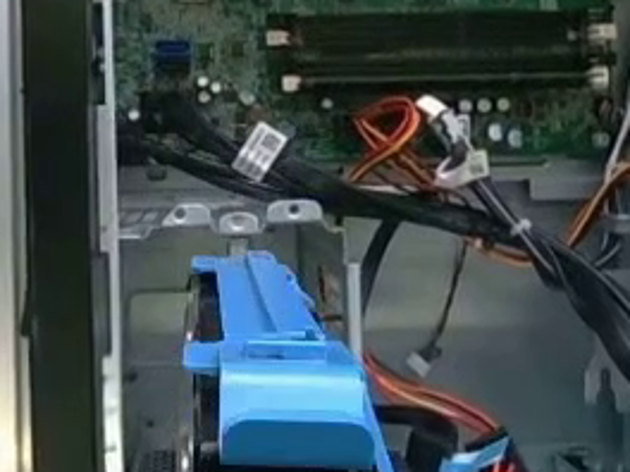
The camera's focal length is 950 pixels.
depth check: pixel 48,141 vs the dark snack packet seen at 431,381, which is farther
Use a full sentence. I don't see the dark snack packet anywhere in the frame.
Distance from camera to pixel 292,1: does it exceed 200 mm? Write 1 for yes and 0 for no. 1
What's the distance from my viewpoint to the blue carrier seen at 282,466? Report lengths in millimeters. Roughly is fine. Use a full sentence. The depth of the blue carrier seen at 282,466 is 117 mm.
